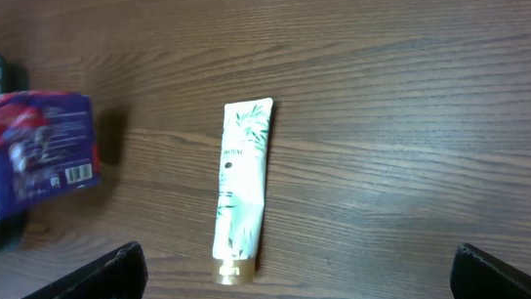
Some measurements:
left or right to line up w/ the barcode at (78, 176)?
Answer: Left.
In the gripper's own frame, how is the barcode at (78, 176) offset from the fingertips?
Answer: 27.2cm left, 12.6cm down, 26.3cm forward.
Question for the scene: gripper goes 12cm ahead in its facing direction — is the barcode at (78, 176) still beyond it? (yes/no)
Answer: Yes.
